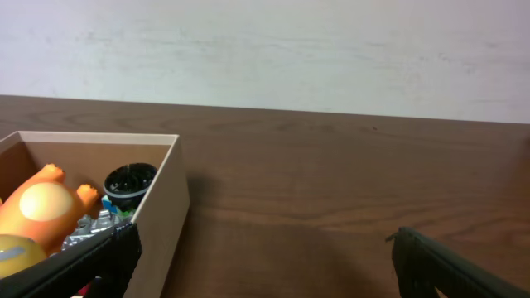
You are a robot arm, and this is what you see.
How far must the arm move sideways so the gripper is aligned with the orange toy?
[A] 200 mm left
[B] 200 mm right

A

Please estimate how far the orange toy lies ahead of the gripper tips along its pointing axis.
[A] 123 mm
[B] 173 mm

A

